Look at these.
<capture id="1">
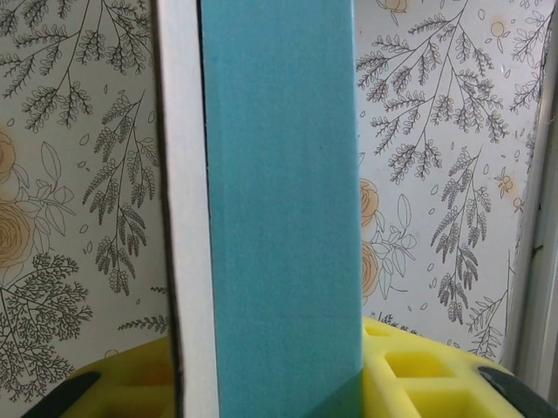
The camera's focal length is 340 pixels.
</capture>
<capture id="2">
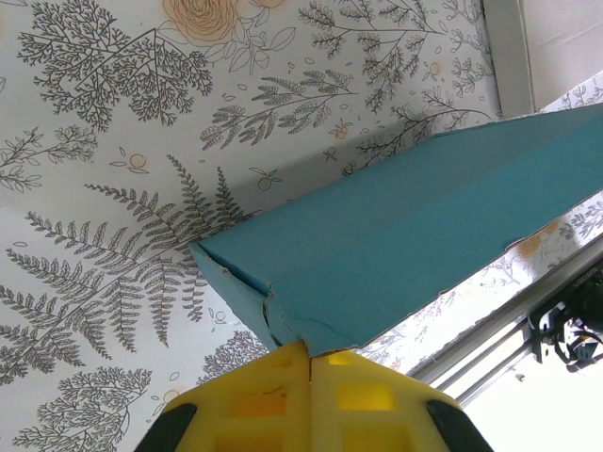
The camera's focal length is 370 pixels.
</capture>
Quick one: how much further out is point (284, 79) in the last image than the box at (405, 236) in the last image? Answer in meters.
0.111
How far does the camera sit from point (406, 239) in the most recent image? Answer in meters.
0.112
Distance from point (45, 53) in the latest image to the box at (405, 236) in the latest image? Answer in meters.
0.181
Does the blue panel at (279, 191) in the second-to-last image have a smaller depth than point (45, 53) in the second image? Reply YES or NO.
YES
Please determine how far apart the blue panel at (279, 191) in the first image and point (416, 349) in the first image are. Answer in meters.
0.045
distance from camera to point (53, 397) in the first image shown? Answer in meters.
0.058
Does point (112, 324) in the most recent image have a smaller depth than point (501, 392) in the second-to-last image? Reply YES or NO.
NO
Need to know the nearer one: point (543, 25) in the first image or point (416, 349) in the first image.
point (416, 349) in the first image
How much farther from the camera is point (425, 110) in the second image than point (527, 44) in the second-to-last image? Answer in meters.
0.068
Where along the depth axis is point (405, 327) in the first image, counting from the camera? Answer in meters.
0.209
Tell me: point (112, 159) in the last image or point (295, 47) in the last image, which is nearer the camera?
point (112, 159) in the last image
